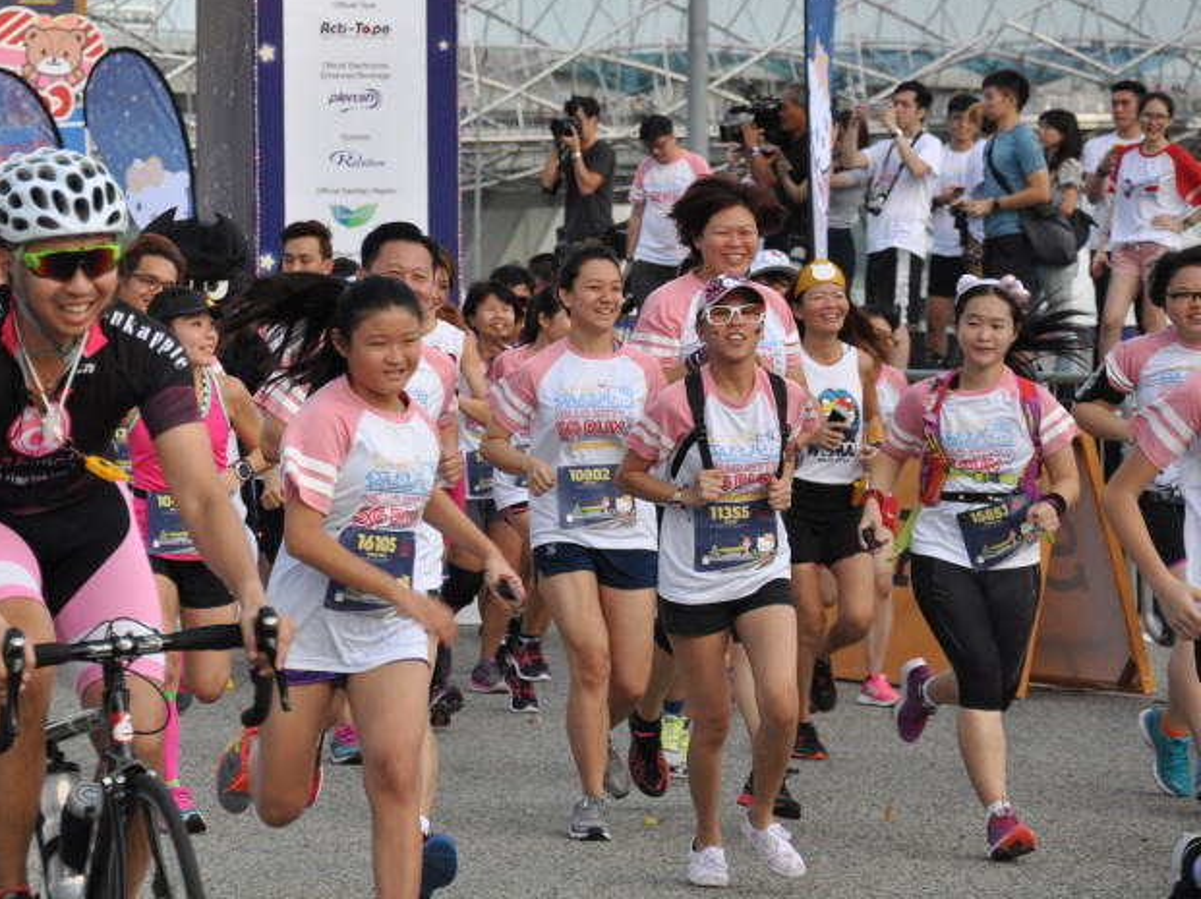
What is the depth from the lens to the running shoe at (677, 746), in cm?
2030.0
